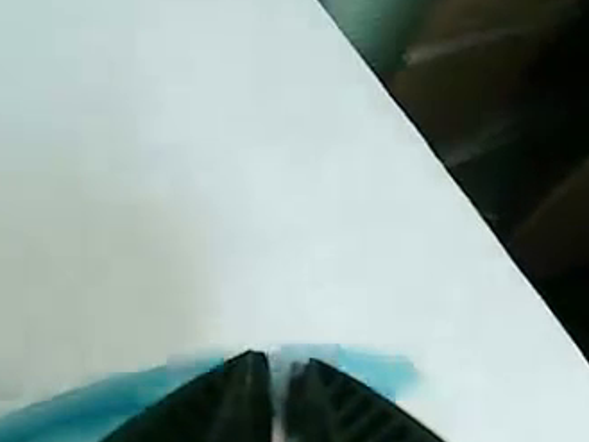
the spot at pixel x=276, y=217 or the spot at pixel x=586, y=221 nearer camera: the spot at pixel x=276, y=217
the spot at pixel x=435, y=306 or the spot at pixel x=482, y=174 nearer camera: the spot at pixel x=435, y=306
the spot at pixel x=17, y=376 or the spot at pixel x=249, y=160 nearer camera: the spot at pixel x=17, y=376
